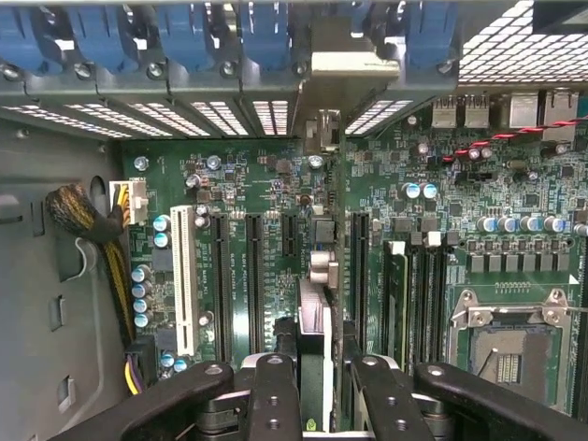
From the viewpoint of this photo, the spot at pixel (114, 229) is 16.3 cm away.
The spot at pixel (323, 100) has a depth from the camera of 11.8 cm.
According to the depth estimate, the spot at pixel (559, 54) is 13.8 cm from the camera.
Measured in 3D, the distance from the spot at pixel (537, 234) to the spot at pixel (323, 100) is 17.8 cm.
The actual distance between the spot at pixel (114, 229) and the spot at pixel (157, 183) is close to 5.6 cm.
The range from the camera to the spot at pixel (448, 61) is 10.3 cm.
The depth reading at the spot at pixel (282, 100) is 11.9 cm.
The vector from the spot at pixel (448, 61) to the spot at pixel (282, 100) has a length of 5.0 cm.
